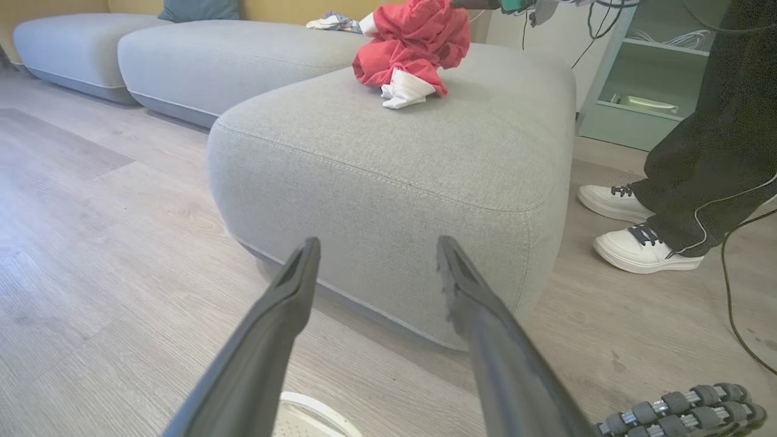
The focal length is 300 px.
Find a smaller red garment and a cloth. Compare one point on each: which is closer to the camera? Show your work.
Smaller red garment: pixel (422, 43), depth ≈ 43.6 cm
Cloth: pixel (711, 165), depth ≈ 56.2 cm
Compare the depths: 43.6 < 56.2
Closer: smaller red garment
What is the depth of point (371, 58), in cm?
47.1
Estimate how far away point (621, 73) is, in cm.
126.0
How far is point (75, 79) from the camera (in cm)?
143.3
